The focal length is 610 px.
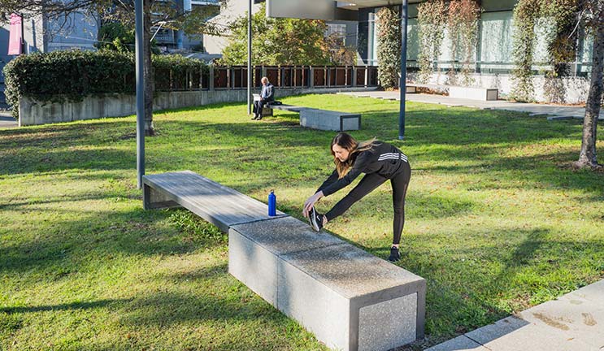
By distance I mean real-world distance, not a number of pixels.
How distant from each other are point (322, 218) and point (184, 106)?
68.8 ft

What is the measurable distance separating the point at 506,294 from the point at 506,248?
1.37 meters

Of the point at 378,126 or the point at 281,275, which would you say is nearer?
the point at 281,275

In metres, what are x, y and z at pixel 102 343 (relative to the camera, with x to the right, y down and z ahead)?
(-1.51, 1.27, 4.64)

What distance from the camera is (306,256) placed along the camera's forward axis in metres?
5.11

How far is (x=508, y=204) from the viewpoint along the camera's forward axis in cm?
880

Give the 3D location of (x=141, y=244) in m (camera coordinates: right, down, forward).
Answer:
(-1.84, 0.79, 7.03)

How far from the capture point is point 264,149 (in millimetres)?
14016

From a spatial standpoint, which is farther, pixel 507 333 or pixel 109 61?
pixel 109 61

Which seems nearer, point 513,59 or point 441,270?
point 441,270

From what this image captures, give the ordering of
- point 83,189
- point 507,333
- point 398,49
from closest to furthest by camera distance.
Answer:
point 507,333 < point 83,189 < point 398,49

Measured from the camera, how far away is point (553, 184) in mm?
10047

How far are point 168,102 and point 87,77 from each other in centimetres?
373

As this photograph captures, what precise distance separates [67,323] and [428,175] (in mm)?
7381

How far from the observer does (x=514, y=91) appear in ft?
83.5

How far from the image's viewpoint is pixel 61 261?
6445mm

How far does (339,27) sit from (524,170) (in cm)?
4617

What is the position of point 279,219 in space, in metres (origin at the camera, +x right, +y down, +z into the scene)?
(-0.24, 0.46, 6.36)

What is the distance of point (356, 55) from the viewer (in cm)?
4106

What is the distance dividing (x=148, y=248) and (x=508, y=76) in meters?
23.4

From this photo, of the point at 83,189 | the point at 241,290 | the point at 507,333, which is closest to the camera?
the point at 507,333

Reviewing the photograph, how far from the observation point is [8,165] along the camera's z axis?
1234 centimetres

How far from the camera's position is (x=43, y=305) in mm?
5355
